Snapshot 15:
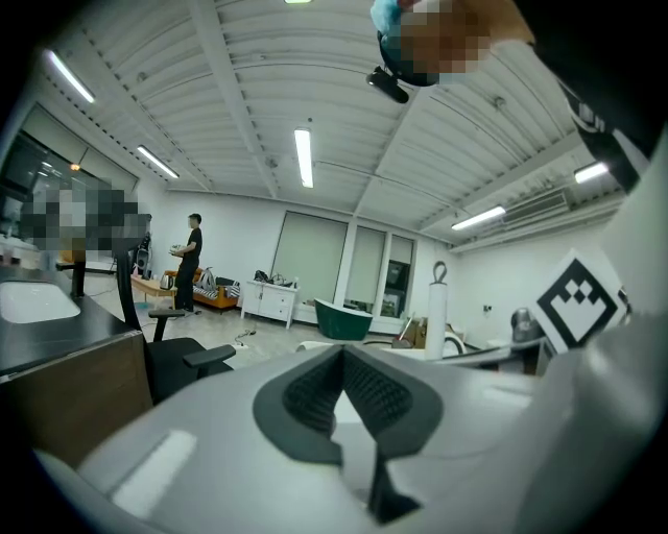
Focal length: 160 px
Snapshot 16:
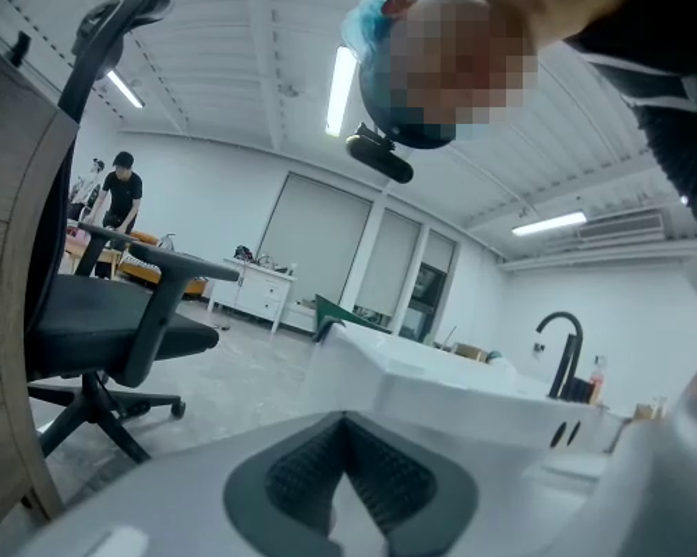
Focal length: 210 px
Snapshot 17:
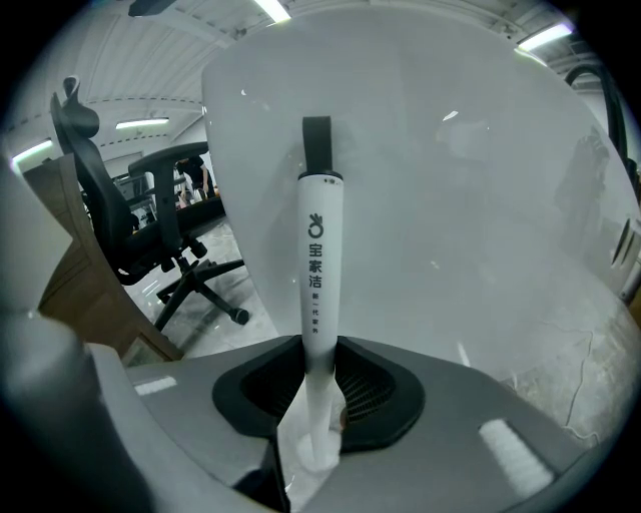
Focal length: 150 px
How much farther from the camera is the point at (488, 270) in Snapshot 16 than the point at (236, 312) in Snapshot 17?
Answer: 3.3 metres.
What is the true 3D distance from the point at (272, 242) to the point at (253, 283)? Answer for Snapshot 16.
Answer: Around 0.9 metres.
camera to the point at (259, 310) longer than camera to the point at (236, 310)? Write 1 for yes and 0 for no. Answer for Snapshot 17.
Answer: 1
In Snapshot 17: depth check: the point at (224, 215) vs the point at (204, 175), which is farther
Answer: The point at (204, 175).
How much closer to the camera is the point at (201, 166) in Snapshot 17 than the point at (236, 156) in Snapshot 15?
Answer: 0.3 metres.
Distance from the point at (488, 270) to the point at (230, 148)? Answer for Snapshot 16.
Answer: Around 5.2 metres.
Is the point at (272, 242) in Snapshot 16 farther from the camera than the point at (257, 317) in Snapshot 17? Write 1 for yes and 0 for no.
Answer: 1
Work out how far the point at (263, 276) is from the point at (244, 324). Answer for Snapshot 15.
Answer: Around 0.9 metres.
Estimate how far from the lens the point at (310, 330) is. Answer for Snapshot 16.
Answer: Around 3.0 metres.
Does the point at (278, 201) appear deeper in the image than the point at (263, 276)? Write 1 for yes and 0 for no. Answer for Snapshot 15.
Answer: 1
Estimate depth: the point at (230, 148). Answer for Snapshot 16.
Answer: Around 3.0 metres.
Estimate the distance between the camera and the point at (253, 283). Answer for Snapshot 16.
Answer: Around 2.5 metres.
